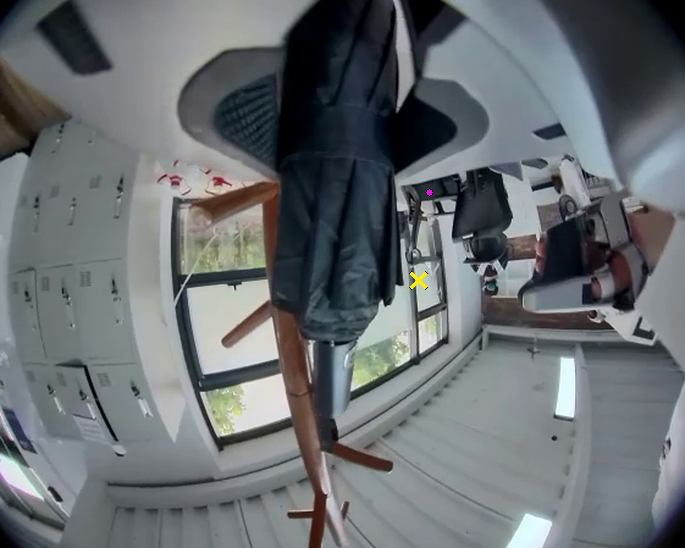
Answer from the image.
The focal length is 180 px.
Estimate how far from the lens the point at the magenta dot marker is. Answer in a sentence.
From the lens, the point at the magenta dot marker is about 1.4 m away.
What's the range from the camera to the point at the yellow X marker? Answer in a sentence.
The picture puts the point at the yellow X marker at a depth of 2.7 m.
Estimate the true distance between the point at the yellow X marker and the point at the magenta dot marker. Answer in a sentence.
The point at the yellow X marker and the point at the magenta dot marker sit about 1.5 m from each other.
